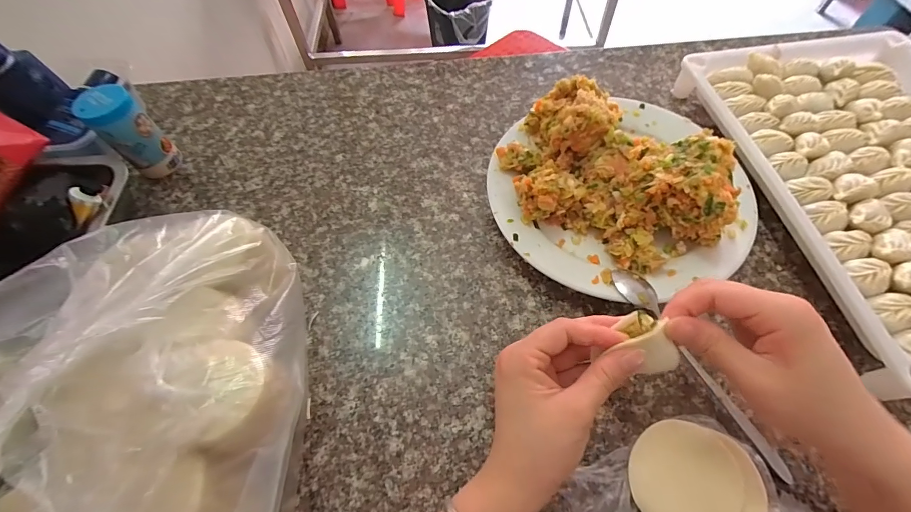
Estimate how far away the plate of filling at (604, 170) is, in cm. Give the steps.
Edge pixels: (487, 192), (754, 192)
Real size ≈ 25.3 cm
Size in the image = 754 - 487 = 267 px
Focal length ≈ 380 px
Distance = focal length · real size / size in the image = 380 · 25.3 / 267 = 36.0 cm
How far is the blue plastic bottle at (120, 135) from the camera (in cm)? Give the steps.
Edge pixels: (85, 89), (175, 168)
Real size ≈ 12.8 cm
Size in the image = √((175 - 85)² + (168 - 89)²) = 120 px
Distance = focal length · real size / size in the image = 380 · 12.8 / 120 = 40.5 cm
